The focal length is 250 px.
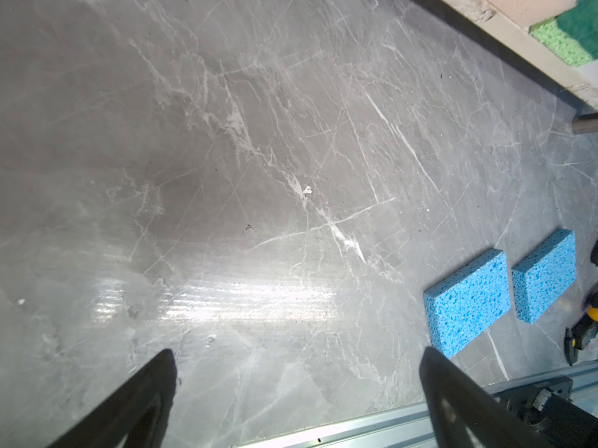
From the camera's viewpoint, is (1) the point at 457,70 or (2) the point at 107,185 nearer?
(2) the point at 107,185

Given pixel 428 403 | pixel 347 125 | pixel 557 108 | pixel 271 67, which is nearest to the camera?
pixel 428 403

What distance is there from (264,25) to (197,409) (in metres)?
0.26

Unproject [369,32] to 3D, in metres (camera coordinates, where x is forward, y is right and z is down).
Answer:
(0.199, 0.057, -0.144)

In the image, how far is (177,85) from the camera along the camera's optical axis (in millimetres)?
152

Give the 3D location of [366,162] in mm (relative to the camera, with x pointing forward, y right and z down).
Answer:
(214, 58, -50)

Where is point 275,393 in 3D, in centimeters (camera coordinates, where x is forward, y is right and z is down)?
(20.8, -1.9, 13.0)

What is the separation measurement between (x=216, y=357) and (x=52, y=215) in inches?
5.10

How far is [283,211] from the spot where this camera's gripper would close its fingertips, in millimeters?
111

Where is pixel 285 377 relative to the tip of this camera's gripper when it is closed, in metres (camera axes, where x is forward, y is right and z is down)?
(0.114, -0.011, 0.070)

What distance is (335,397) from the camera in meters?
0.23

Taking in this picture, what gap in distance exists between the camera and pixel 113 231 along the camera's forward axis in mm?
149

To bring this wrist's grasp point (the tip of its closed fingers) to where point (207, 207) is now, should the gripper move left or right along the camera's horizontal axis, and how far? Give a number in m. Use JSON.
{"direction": "left", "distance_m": 0.062}

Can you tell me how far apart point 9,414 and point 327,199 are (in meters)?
0.23

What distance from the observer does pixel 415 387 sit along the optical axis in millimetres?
278

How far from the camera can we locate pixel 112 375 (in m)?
0.16

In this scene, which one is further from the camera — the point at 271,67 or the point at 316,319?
the point at 316,319

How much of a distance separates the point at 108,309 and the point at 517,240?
0.43 m

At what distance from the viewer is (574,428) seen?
13.81 inches

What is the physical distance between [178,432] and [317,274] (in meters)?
0.14

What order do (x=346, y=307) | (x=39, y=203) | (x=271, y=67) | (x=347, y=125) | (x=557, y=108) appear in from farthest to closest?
(x=557, y=108) > (x=346, y=307) > (x=347, y=125) > (x=271, y=67) > (x=39, y=203)

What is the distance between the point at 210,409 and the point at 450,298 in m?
0.24

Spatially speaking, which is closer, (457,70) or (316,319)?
(316,319)

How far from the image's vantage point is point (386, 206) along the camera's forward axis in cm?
22.8

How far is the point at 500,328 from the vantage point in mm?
333

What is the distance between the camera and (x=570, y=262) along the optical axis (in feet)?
1.16

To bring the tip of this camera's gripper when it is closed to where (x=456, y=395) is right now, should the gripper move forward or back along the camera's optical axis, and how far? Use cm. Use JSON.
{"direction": "back", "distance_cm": 1.9}
